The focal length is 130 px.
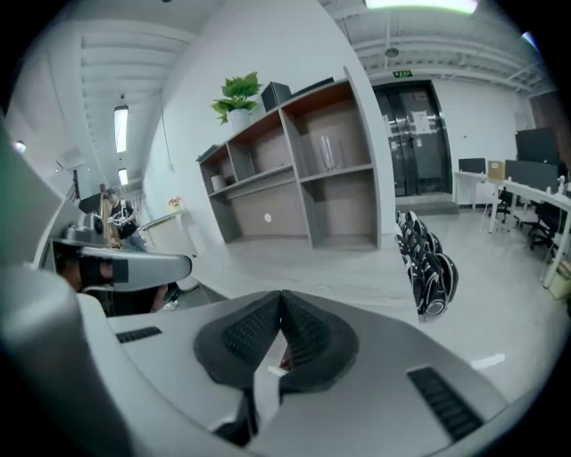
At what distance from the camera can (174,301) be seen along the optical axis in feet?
3.073

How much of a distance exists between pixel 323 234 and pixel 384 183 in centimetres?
34.3

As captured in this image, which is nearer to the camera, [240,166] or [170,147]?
[240,166]

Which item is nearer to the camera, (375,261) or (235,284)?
(375,261)

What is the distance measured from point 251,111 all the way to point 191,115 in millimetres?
742

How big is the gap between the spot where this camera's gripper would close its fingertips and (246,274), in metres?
0.410

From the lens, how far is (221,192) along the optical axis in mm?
772

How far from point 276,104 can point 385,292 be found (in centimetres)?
66.3

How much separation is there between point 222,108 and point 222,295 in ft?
2.554

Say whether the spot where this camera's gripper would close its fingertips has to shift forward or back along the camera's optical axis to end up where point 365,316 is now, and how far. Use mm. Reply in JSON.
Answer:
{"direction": "back", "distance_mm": 46}

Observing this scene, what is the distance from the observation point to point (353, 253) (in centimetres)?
43.2

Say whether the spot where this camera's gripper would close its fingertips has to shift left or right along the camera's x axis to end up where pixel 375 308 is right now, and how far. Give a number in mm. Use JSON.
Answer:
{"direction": "right", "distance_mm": 200}

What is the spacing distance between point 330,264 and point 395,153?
318.0cm

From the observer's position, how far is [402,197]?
2273mm

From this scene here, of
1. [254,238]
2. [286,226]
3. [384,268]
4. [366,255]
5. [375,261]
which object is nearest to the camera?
[384,268]

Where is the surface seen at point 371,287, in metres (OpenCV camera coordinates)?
(0.215, 0.153, 0.278)

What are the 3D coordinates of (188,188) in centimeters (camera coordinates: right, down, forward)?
(-98.3, -38.0, 120.0)

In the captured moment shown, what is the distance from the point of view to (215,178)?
72.5 cm

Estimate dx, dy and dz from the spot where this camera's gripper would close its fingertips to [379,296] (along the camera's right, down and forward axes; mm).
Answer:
(225, 109, 140)

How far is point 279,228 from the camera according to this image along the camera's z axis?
0.769m

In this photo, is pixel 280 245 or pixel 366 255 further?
pixel 280 245

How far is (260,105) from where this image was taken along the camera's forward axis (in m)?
0.535

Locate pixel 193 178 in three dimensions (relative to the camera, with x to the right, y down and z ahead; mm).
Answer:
(-845, -443, 1081)

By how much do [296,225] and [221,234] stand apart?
19.97 inches

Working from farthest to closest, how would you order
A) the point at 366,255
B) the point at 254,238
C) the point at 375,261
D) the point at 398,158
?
the point at 398,158
the point at 254,238
the point at 366,255
the point at 375,261

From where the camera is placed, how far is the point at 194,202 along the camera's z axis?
1.228 meters

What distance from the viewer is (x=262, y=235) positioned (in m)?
0.855
